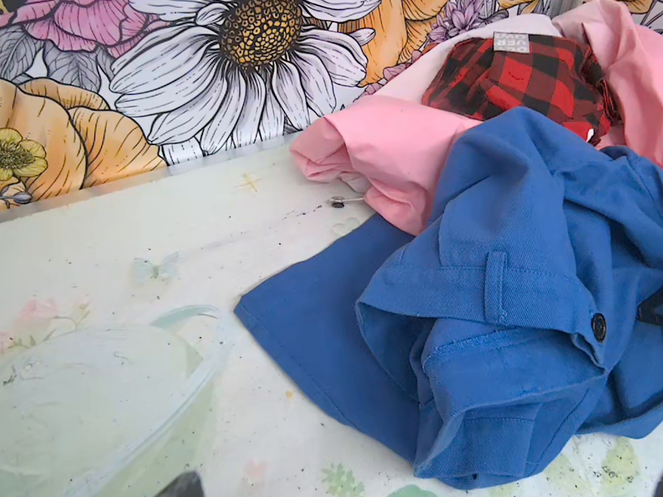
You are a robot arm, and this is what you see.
Give me the depth of the blue garment at <502, 285>. Answer in a sentence.
It's about 31.2 cm away.

I'm wondering how far the blue garment at <502, 285> is from pixel <337, 288>. Tell me briefly.
Approximately 20.2 cm.

Guess how far pixel <442, 46> is from the lens. Answer in a sentence.
I'd estimate 66.6 cm.

Looking at this photo, what's the depth of pixel <324, 276>? Answer in a sentence.
Pixel <324, 276> sits about 48.7 cm away.

Pick the farther one: pixel <525, 99> or pixel <337, 288>. Answer in a sentence.
Pixel <525, 99>, it's more distant.

More than 80 cm between the camera and pixel <106, 298>?
No

Is pixel <324, 214> out past 70 cm from the camera?
No

How far does the camera sit from pixel <502, 47>? Tell me briefly.
60.6 cm from the camera.

